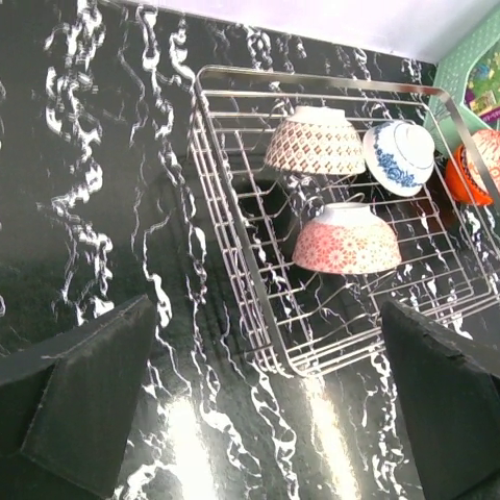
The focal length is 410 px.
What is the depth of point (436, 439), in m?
0.103
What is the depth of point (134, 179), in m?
0.439
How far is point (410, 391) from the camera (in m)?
0.121
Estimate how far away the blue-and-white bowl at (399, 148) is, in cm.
57.9
